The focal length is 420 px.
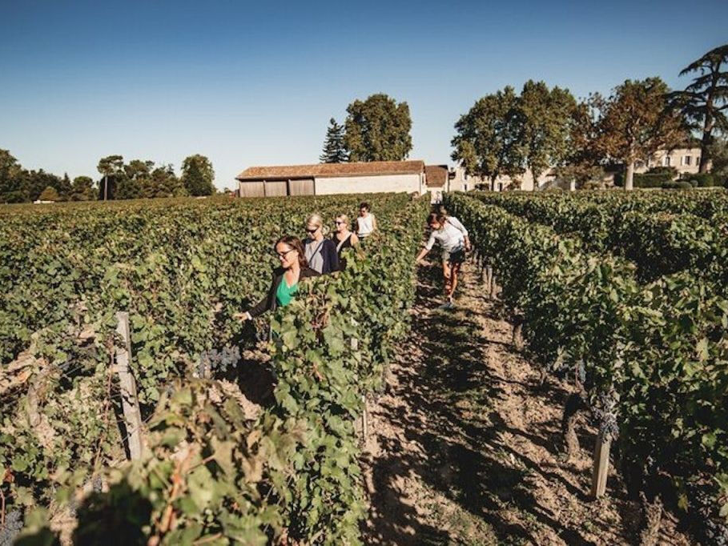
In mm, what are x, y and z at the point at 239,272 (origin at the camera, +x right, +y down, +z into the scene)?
(-1979, -7, 6644)

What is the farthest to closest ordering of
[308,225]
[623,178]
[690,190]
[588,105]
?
[623,178] → [588,105] → [690,190] → [308,225]

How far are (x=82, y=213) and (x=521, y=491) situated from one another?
82.0ft

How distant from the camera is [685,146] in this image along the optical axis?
5299 centimetres

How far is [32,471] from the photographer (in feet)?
9.40

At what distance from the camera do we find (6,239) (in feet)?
28.7

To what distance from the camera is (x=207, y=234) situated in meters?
11.9

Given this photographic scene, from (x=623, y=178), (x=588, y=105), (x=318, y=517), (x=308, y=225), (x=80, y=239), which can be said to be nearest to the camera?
(x=318, y=517)

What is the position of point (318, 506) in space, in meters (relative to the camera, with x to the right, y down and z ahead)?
(-0.28, 1.45, 2.60)

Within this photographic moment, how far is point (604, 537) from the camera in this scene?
3.38 m

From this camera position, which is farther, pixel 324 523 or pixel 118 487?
pixel 324 523

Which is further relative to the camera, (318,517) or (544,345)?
(544,345)

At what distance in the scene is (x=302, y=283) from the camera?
11.1ft

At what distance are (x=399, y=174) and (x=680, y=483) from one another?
4926 centimetres

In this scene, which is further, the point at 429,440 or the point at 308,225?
the point at 308,225

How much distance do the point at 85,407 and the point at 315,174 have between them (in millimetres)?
49896

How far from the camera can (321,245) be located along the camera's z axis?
5620mm

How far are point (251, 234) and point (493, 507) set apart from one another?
6.21 m

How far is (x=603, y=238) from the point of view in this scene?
1220 centimetres

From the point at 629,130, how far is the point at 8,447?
191 feet

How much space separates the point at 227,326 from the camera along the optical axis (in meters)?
6.14

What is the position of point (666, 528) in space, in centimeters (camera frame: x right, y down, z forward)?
(242, 205, 340)

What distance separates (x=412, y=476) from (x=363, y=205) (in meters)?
6.76
